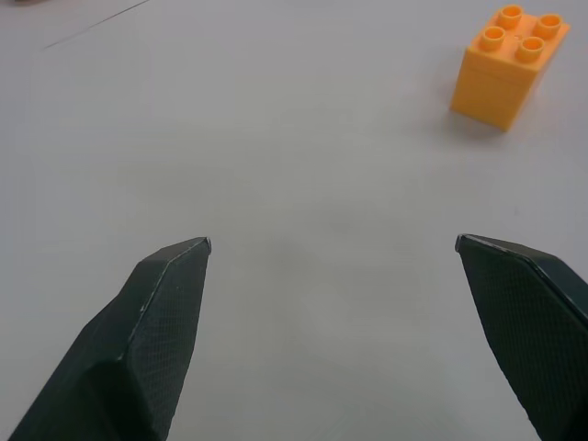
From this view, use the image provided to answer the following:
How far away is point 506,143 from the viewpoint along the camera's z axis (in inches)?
6.51

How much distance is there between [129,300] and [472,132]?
6.61 inches

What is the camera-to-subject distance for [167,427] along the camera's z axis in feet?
0.22

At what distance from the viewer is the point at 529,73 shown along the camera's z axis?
15.1cm

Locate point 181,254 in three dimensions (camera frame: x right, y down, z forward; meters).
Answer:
(-0.025, 0.007, 0.080)

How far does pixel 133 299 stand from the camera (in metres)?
0.06

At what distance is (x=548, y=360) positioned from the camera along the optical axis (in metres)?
0.07

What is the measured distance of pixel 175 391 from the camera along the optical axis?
2.84 inches

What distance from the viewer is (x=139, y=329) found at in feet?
0.19

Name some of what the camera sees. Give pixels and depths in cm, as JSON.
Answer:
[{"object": "yellow-orange cube", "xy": [510, 67], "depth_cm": 15.3}]

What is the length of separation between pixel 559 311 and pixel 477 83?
0.14 meters

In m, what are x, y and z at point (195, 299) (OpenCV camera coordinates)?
(-0.024, 0.019, 0.088)

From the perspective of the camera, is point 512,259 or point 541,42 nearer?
point 512,259

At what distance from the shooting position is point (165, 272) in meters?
0.07

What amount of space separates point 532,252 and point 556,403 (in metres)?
0.03

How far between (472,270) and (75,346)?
0.09 metres
